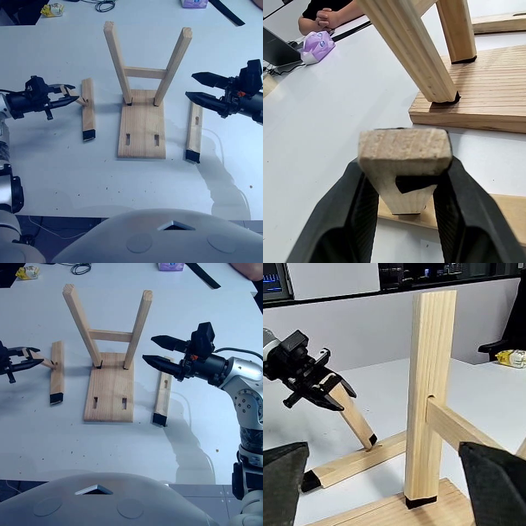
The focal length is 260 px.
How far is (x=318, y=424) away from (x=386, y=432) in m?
0.156

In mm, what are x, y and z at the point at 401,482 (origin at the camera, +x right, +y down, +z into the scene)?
(9, 123, 354)

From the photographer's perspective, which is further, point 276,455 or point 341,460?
point 341,460

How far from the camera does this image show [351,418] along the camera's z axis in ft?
1.270

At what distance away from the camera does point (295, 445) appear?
0.307ft

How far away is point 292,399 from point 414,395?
0.704 ft

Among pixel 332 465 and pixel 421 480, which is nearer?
pixel 421 480

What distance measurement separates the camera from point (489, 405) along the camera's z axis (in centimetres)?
56.2

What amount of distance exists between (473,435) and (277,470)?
16.1 centimetres

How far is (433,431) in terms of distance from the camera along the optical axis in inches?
10.71

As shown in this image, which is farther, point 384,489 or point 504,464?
point 384,489

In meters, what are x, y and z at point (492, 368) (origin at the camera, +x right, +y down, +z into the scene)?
(0.290, -0.073, 0.799)

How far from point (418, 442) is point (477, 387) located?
0.440m

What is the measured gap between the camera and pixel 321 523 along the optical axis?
27.1cm

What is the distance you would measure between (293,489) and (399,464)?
321mm

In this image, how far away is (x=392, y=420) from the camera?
53.9cm

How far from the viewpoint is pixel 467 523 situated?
25.3 centimetres

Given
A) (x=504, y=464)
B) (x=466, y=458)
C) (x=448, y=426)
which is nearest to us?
(x=504, y=464)

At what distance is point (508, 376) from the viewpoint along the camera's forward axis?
72.2 cm

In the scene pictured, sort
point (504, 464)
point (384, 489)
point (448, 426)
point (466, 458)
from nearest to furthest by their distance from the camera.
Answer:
1. point (504, 464)
2. point (466, 458)
3. point (448, 426)
4. point (384, 489)

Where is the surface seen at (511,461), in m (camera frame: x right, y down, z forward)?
(0.035, 0.020, 0.076)

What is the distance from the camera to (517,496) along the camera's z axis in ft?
0.207

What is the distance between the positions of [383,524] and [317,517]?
0.096 metres
